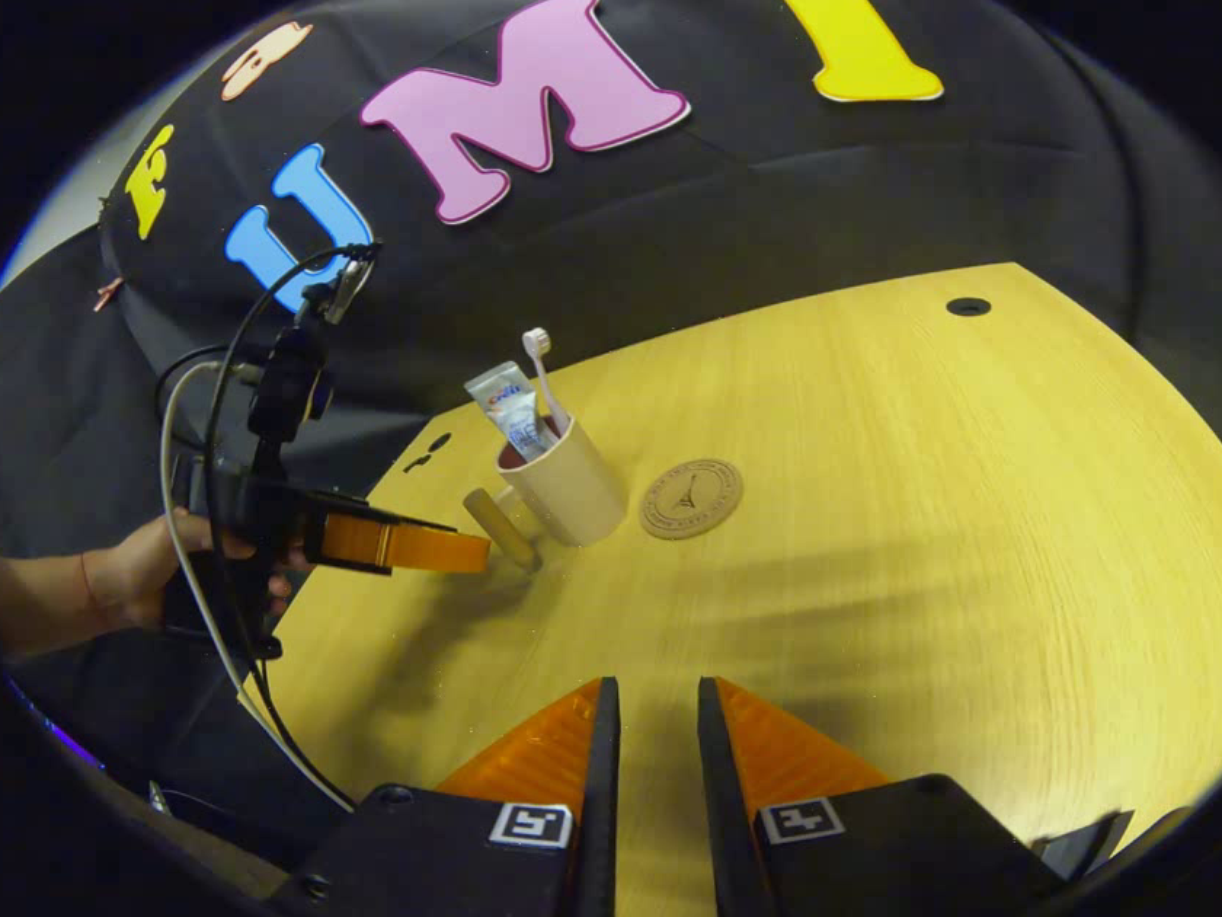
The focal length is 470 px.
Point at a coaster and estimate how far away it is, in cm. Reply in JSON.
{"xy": [693, 497], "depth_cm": 37.9}
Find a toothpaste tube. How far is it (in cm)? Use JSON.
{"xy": [498, 387], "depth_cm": 35.7}
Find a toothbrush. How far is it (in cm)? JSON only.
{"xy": [537, 339], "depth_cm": 32.3}
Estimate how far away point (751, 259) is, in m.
0.541
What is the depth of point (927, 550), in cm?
23.7
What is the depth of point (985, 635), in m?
0.178
